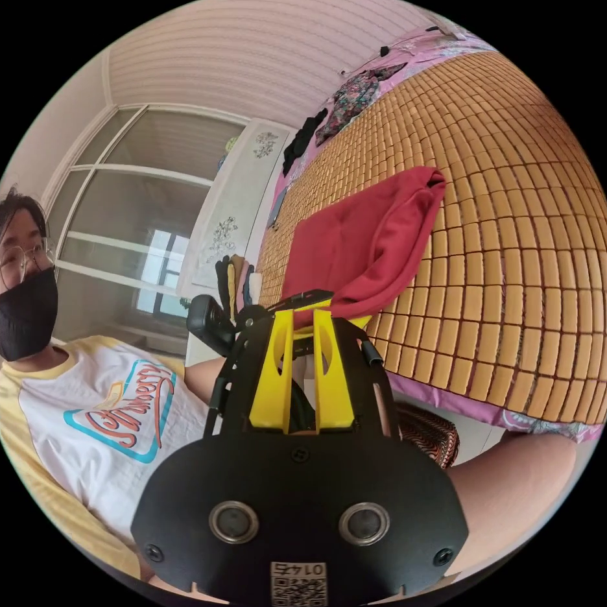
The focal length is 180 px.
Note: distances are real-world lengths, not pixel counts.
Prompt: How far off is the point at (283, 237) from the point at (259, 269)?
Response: About 404 mm.

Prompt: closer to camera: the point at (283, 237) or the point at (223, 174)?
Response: The point at (283, 237).

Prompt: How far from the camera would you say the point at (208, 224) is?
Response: About 1158 mm.

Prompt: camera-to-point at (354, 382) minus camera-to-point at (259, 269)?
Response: About -1108 mm.

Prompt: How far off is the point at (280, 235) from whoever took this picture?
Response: About 907 mm.

